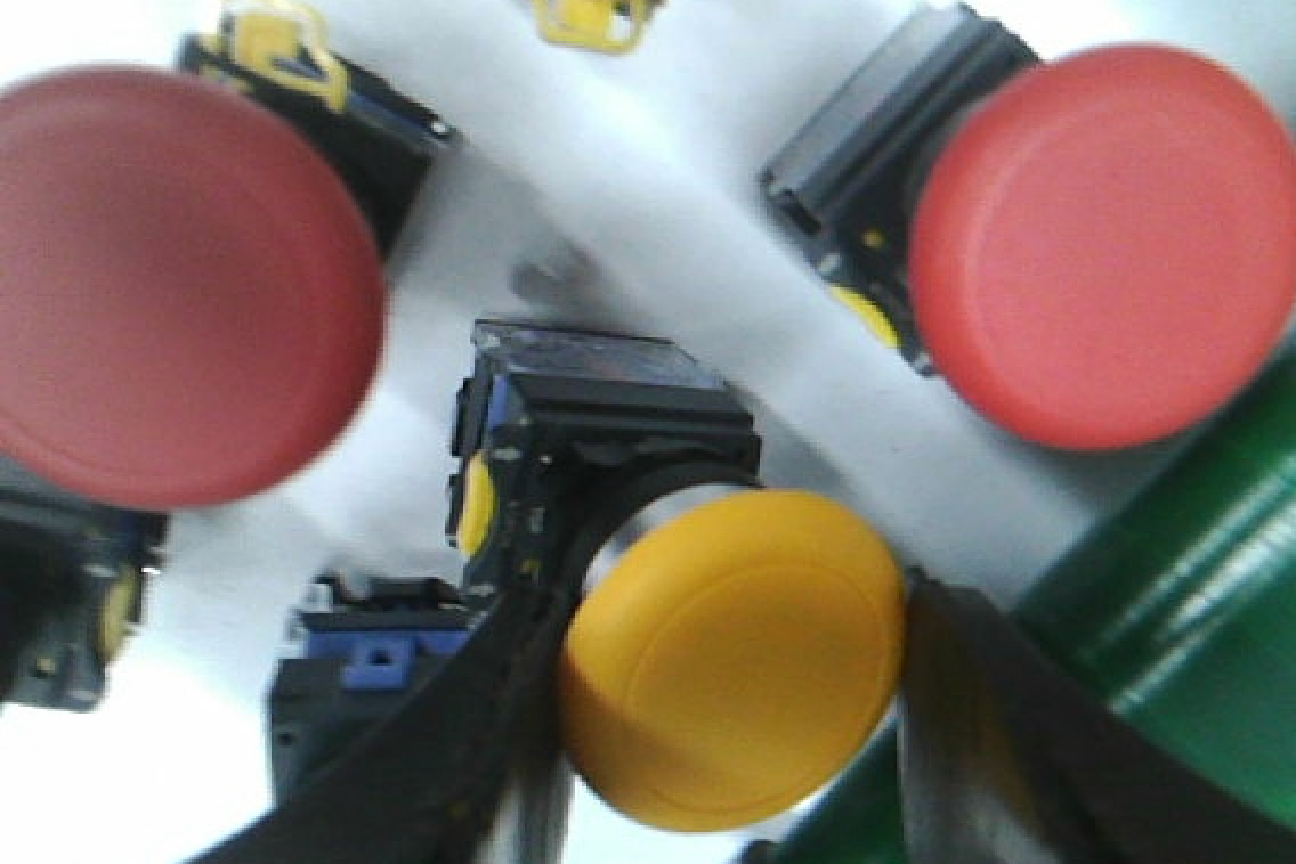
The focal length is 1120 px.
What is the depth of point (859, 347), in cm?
18.5
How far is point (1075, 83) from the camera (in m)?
0.100
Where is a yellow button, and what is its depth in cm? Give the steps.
Position in the image: (733, 662)
Edges: (606, 801), (860, 520)
Span in the image = √((860 − 606)² + (801 − 520)²) = 379 px
Physical span ≈ 3.9 cm
Depth = focal length × physical span ÷ span in the image = 1120 × 3.9 ÷ 379 = 11.5 cm
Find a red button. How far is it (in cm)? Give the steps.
Position in the image: (1107, 263)
Edges: (1110, 49), (1110, 447)
Span in the image = 447 − 49 = 398 px
Physical span ≈ 3.8 cm
Depth = focal length × physical span ÷ span in the image = 1120 × 3.8 ÷ 398 = 10.7 cm
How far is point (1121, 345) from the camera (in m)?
0.107
